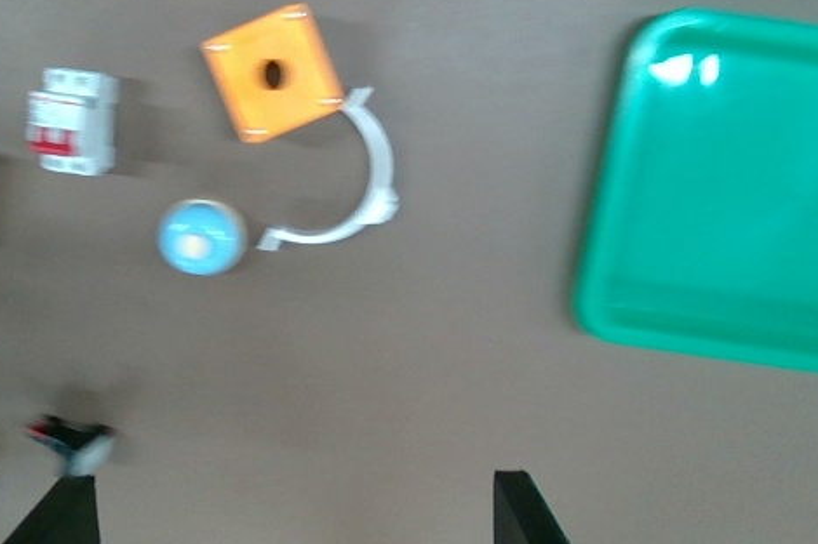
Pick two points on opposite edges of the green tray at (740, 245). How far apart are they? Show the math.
Real size ~ 26.2 cm
Edges: (731, 357), (779, 22)
Size in the image = sqrt((779 - 731)**2 + (357 - 22)**2) = 338 px
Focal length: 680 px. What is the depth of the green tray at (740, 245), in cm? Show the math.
Distance from the camera = focal length * real size / size in the image = 680 * 26.2 / 338 = 52.7 cm
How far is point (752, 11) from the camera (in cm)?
50.9
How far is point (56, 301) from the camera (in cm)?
58.8
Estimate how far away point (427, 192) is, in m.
0.55
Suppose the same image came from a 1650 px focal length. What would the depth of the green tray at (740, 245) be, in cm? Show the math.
Distance from the camera = focal length * real size / size in the image = 1650 * 26.2 / 338 = 127.9 cm
